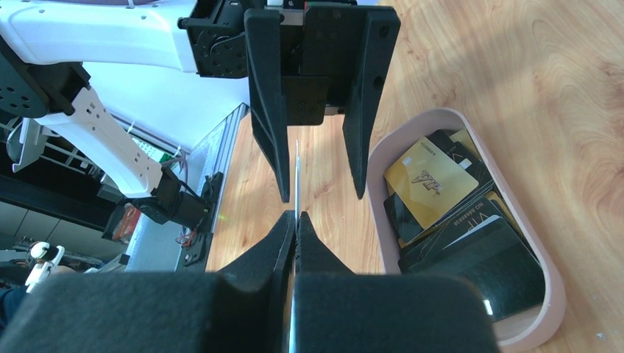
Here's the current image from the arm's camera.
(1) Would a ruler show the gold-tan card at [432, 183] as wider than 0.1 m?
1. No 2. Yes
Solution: 1
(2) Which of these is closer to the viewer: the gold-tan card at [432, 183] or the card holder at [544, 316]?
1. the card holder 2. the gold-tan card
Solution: 1
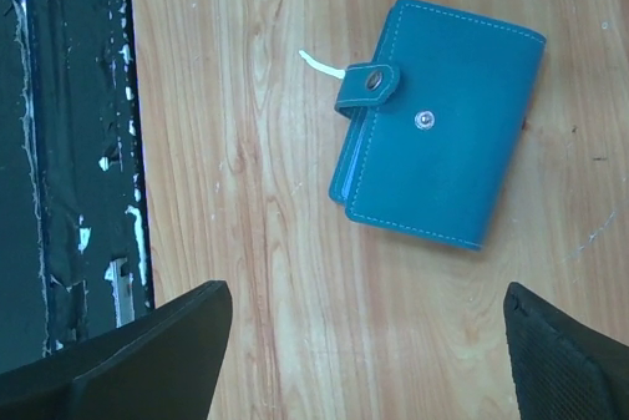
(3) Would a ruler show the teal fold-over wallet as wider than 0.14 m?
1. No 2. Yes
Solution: 1
